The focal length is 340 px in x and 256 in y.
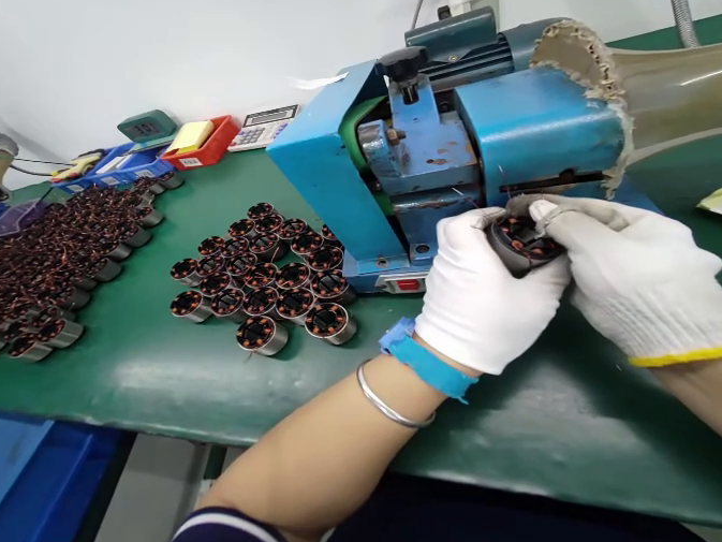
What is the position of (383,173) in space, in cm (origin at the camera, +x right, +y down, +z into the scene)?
(1.6, -9.1, 22.6)

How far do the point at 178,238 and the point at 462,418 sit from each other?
60.7 cm

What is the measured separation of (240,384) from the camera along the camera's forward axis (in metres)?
0.369

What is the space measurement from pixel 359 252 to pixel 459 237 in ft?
0.420

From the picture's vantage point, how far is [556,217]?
8.36 inches

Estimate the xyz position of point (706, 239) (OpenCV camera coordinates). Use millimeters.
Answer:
(307, -42, 332)

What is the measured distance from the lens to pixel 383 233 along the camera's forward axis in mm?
292

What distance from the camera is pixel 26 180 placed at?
40.11 inches

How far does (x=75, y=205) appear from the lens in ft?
2.432

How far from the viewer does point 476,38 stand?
1.086ft

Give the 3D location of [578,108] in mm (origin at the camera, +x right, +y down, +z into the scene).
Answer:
(128, -127, 192)

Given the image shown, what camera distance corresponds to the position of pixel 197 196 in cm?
72.1

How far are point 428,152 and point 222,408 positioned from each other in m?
0.369

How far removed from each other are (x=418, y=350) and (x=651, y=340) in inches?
4.64

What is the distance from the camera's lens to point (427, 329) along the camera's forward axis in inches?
9.62

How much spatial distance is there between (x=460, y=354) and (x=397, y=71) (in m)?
0.293

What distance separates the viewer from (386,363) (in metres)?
0.249
